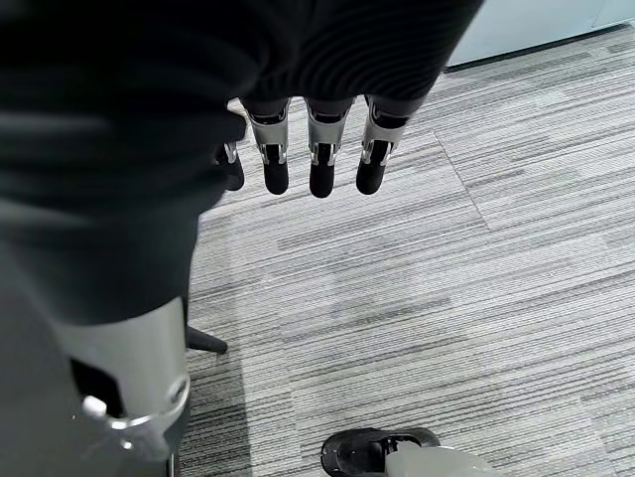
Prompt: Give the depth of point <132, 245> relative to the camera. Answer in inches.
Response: Point <132, 245> sits about 2.2 in away.

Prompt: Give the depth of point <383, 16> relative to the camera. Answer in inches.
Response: Point <383, 16> sits about 2.5 in away.

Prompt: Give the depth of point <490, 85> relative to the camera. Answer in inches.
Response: Point <490, 85> sits about 31.4 in away.

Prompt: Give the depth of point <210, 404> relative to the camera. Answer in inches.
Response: Point <210, 404> sits about 23.0 in away.

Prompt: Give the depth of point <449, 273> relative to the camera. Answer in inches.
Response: Point <449, 273> sits about 23.8 in away.

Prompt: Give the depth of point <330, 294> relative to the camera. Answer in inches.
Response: Point <330, 294> sits about 24.7 in away.

